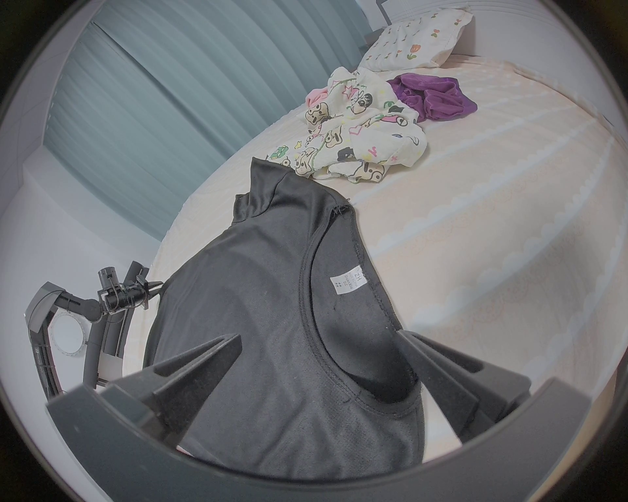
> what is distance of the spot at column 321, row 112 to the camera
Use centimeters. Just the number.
26.4
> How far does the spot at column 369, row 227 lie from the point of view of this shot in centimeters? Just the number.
17.6
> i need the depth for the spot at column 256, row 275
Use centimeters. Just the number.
22.3
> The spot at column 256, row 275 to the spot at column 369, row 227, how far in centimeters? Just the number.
15.7
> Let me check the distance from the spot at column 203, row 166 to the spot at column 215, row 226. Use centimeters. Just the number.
142.1
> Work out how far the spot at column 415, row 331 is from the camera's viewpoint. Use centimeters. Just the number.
10.7
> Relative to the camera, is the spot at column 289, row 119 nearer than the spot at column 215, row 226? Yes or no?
no
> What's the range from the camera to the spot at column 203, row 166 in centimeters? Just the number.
134.7
